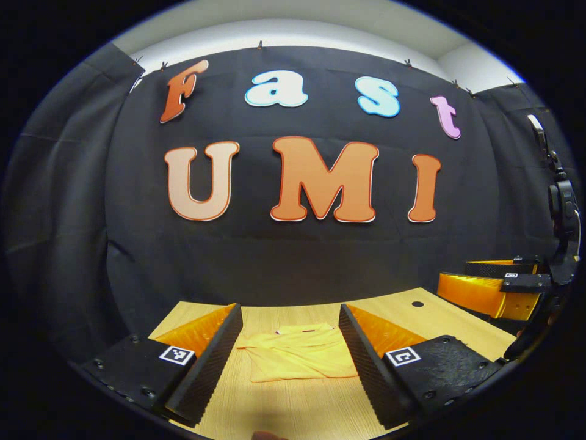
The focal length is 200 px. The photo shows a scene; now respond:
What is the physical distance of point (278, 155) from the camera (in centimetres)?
59.6

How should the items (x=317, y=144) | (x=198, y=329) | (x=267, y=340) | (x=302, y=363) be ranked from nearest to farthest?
(x=198, y=329)
(x=302, y=363)
(x=267, y=340)
(x=317, y=144)

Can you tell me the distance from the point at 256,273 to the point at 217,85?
2.701ft

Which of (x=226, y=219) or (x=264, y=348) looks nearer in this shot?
(x=264, y=348)

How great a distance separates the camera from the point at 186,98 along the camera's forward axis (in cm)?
52.8

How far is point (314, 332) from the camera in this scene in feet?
1.737

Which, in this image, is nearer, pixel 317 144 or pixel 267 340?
pixel 267 340

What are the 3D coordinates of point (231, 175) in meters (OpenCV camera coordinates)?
(-0.196, -0.160, 0.583)

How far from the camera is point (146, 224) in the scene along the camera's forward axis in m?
0.564

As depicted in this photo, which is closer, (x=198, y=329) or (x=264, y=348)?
(x=198, y=329)

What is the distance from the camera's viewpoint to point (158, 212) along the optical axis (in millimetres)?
571

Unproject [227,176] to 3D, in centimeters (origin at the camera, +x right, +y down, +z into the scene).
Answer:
(-20.8, -15.8, 58.2)

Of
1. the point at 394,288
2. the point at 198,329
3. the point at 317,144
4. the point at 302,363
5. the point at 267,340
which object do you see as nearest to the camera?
the point at 198,329

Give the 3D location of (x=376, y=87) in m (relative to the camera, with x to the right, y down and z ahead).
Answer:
(0.346, -0.619, 0.570)

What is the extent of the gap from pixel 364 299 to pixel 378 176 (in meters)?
0.578

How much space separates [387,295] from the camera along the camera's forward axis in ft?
2.499

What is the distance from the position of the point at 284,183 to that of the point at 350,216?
0.259 m

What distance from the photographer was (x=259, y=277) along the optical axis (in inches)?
26.01

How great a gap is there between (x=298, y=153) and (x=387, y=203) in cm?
38.2

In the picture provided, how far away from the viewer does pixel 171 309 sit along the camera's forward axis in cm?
62.3

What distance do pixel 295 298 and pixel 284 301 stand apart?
1.68 inches

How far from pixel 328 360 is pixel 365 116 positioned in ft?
2.960

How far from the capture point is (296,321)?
61.1cm
